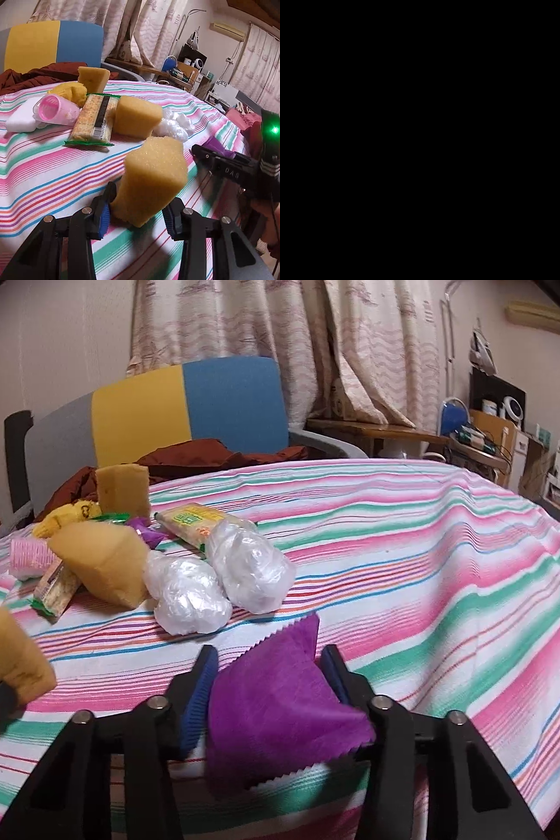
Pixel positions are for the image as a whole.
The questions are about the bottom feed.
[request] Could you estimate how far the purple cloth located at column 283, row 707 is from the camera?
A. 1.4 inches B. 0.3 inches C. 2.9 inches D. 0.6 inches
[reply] C. 2.9 inches
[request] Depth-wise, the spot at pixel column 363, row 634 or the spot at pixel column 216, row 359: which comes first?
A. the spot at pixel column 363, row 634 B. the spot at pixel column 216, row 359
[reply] A. the spot at pixel column 363, row 634
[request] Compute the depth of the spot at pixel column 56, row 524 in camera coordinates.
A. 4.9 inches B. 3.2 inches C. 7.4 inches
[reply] C. 7.4 inches
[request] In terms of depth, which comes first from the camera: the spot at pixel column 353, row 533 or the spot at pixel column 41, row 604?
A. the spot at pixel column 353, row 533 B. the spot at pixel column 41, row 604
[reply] B. the spot at pixel column 41, row 604
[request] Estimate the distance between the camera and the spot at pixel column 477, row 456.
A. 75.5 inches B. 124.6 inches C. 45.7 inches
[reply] C. 45.7 inches
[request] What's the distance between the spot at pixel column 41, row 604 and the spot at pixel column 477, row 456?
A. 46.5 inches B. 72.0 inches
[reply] B. 72.0 inches
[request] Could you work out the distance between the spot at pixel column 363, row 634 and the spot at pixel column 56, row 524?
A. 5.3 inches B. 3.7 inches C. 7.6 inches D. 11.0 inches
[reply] D. 11.0 inches
